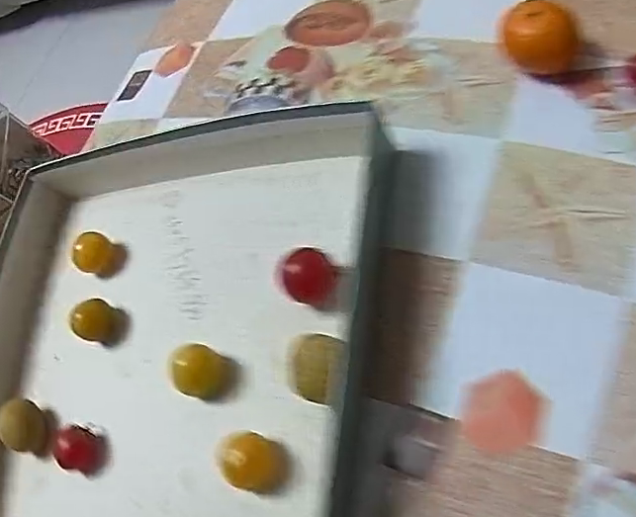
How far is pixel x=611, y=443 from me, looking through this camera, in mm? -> 190
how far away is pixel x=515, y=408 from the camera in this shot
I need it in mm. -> 208
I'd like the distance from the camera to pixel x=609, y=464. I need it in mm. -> 186
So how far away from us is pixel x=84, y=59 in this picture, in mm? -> 1533
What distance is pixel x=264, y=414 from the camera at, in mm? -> 240
